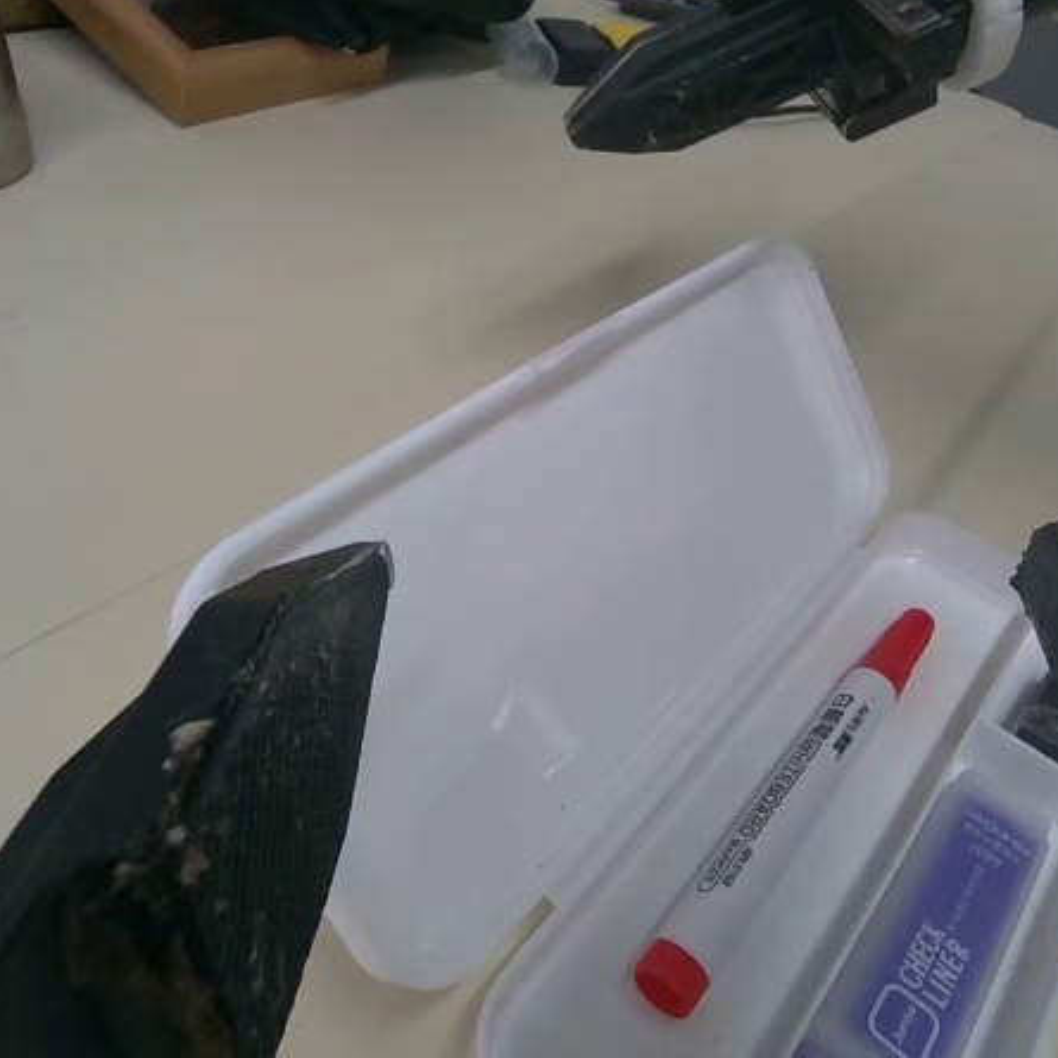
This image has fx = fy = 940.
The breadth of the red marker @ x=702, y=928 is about 0.5 in.
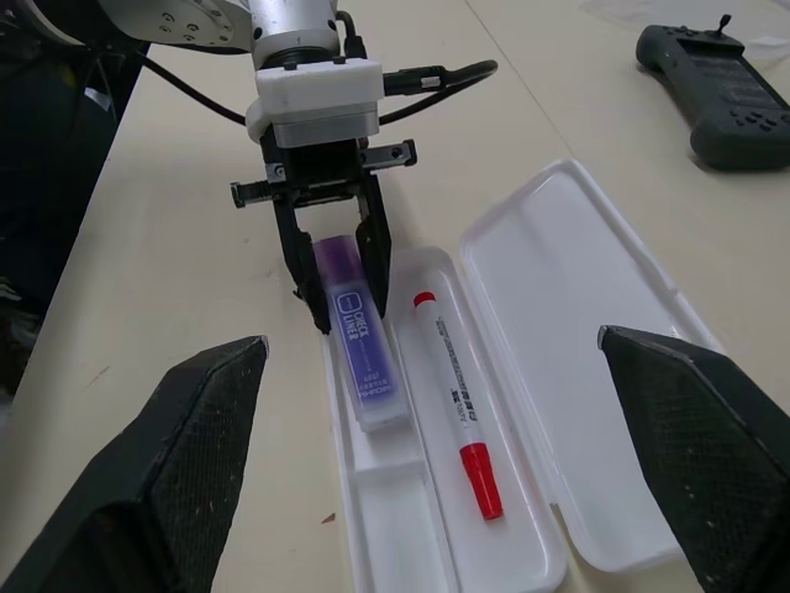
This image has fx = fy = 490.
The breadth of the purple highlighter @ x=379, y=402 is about 1.0 in.
